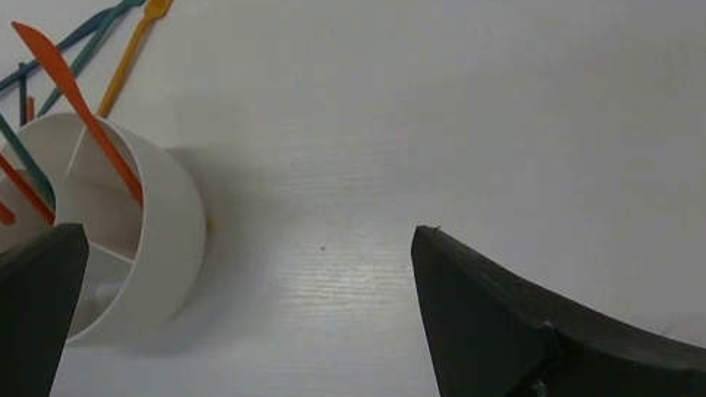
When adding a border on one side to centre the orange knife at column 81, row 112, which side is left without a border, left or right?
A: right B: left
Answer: A
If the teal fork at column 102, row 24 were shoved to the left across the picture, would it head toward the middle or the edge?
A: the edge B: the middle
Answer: A
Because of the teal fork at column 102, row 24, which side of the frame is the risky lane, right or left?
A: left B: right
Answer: A
